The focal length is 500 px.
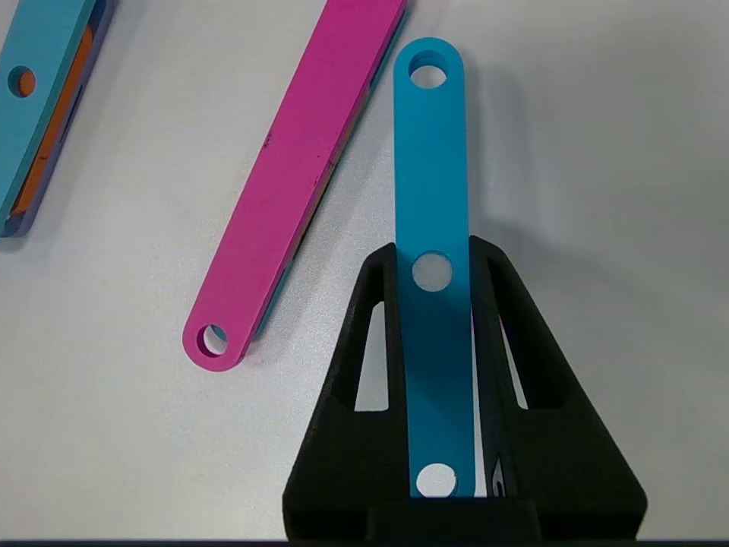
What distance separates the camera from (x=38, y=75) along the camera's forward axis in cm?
15.4

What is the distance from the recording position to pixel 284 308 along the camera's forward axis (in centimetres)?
15.4

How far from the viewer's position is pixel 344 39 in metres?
0.136

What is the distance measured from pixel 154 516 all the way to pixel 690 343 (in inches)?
6.91

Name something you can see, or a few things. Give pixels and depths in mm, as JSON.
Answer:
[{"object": "light-blue strip", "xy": [430, 166], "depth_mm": 127}]

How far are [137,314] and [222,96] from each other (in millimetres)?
74

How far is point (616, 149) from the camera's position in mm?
133

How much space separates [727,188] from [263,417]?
0.493 feet

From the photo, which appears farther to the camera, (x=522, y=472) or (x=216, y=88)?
(x=216, y=88)

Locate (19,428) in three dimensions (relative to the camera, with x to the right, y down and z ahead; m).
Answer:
(-0.118, 0.053, 0.175)

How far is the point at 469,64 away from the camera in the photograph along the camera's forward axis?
0.459 feet

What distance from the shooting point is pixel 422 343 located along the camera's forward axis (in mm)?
125

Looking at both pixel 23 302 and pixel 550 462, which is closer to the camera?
pixel 550 462

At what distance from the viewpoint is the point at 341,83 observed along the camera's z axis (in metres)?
0.137

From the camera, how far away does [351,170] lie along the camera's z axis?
0.148 meters

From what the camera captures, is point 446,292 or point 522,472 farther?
point 446,292

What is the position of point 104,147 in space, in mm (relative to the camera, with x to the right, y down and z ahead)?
(-83, -40, 163)

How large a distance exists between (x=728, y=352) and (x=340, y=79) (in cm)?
13.1
